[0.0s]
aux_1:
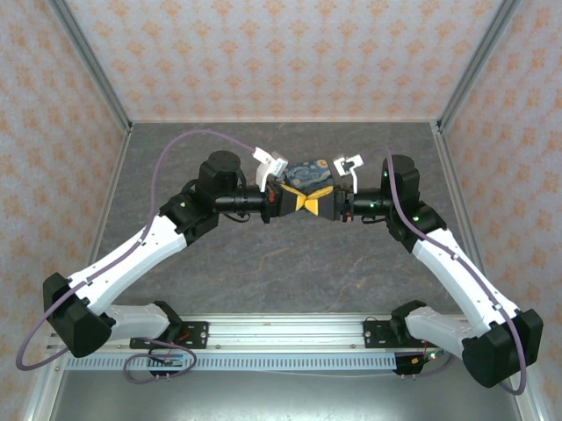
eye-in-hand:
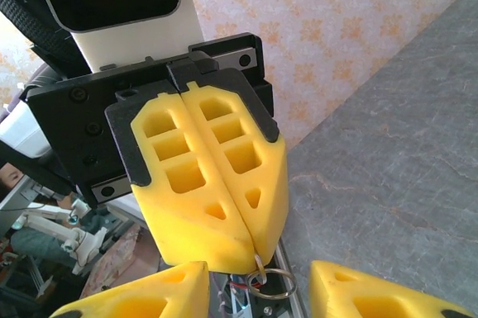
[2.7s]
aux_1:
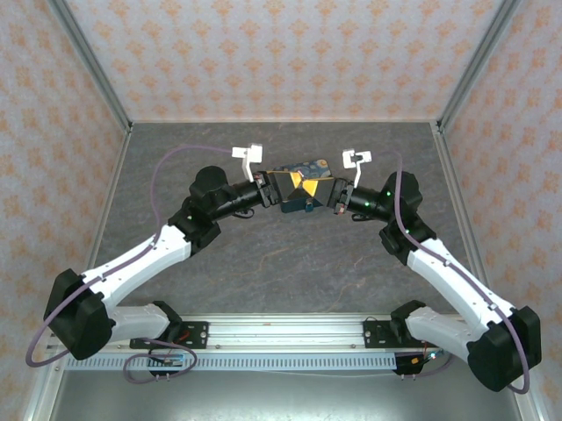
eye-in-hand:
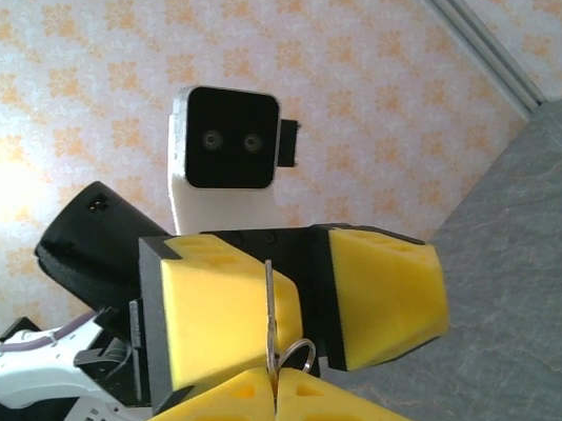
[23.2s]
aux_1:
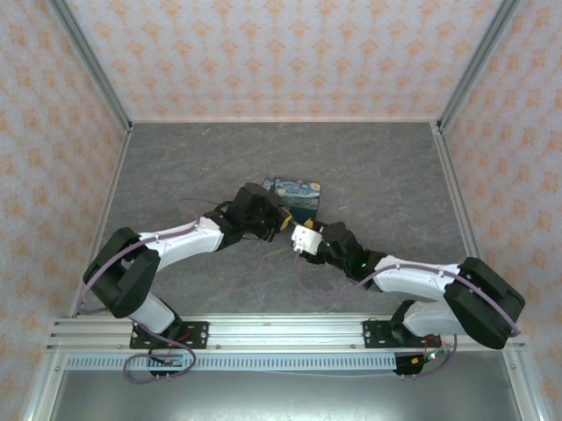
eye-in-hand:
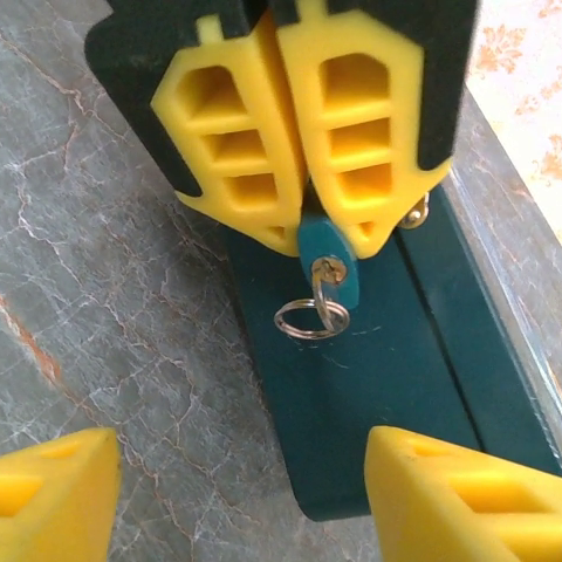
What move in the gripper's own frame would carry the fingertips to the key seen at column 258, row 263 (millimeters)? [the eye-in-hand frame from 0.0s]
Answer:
left by 0 / up by 5 / back by 0
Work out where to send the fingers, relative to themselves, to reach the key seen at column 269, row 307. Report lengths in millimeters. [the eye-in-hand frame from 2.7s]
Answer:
left by 2 / up by 16 / forward by 9
